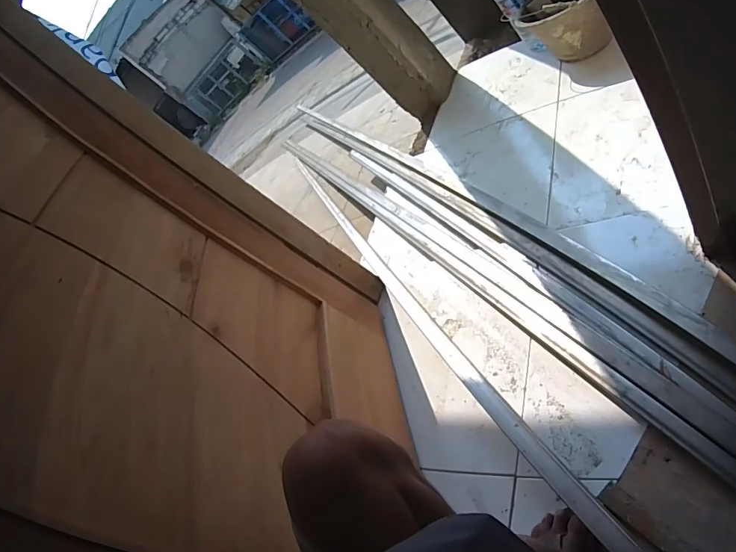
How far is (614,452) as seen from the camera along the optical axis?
578 mm

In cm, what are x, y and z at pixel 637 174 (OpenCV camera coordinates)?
(55.5, -22.9, 83.7)

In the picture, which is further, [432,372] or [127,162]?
[432,372]

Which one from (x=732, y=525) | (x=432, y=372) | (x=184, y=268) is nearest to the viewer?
(x=732, y=525)

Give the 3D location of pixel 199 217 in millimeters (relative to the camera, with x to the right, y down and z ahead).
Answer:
(-323, -111, 827)

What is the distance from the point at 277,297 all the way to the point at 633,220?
0.704 meters

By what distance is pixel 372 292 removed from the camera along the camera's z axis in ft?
3.917

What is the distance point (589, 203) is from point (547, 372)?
1.308 feet

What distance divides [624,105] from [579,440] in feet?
2.759

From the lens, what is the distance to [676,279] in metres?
0.622

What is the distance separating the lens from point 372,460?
41.6 centimetres

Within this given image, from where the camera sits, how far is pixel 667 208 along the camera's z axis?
2.369 feet

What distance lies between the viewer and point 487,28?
75.99 inches

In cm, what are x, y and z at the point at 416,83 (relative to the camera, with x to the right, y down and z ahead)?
(14.5, -71.9, 161.6)

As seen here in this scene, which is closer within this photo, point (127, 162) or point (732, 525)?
point (732, 525)

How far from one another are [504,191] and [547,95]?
0.385 metres

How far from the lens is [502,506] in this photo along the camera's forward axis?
2.205 feet

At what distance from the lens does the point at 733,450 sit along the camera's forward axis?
0.426 metres

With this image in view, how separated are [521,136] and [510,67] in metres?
0.441

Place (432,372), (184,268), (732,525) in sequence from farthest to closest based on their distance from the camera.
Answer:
(432,372), (184,268), (732,525)

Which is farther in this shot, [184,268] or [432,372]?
[432,372]

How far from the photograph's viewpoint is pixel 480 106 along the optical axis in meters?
1.437

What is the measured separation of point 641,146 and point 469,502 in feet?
2.748
